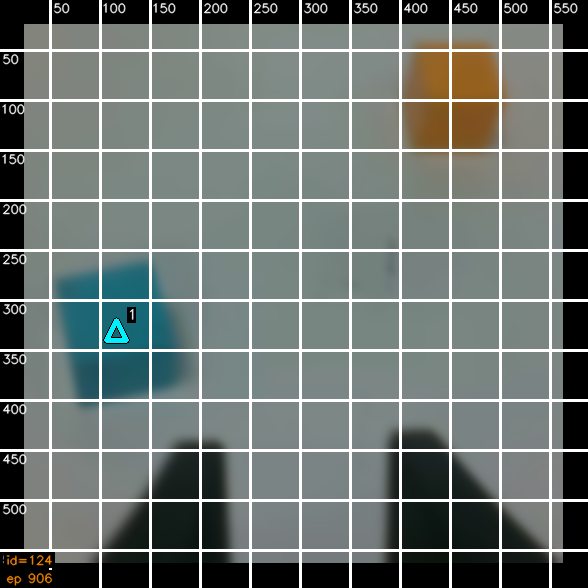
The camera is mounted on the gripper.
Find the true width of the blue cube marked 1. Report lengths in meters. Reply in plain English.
Somewhere near 0.041 m.
